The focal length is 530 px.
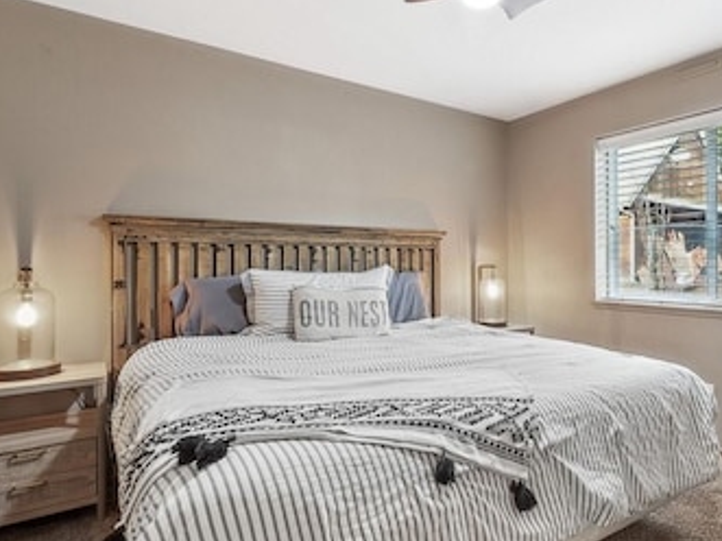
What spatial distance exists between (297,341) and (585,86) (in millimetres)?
2573

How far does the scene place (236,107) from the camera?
336 cm

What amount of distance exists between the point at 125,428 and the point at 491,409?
1.31m

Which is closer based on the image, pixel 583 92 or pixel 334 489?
pixel 334 489

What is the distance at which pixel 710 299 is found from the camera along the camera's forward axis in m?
2.88

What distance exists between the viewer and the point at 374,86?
3.73 metres

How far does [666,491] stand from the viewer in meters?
1.67

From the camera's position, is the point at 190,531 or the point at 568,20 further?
the point at 568,20

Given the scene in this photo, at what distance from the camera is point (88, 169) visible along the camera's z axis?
3.03m

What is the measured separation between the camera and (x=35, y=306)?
9.45 ft

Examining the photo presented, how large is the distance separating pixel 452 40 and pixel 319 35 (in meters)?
0.72

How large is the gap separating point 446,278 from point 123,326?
84.3 inches

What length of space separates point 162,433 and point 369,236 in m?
2.40

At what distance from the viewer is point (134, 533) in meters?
1.21

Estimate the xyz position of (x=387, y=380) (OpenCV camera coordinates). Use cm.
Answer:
(11, 38, 184)

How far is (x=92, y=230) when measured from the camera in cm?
304

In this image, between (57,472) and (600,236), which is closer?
(57,472)

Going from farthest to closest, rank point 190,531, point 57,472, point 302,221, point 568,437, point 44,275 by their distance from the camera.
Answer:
point 302,221, point 44,275, point 57,472, point 568,437, point 190,531

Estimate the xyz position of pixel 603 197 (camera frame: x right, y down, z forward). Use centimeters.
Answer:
(178, -53, 356)

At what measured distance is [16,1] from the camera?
2920 millimetres

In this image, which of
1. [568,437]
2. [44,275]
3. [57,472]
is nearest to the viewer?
[568,437]

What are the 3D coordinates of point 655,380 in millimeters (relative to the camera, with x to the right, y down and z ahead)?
(1109, 413, 1780)

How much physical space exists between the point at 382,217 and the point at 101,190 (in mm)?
1641
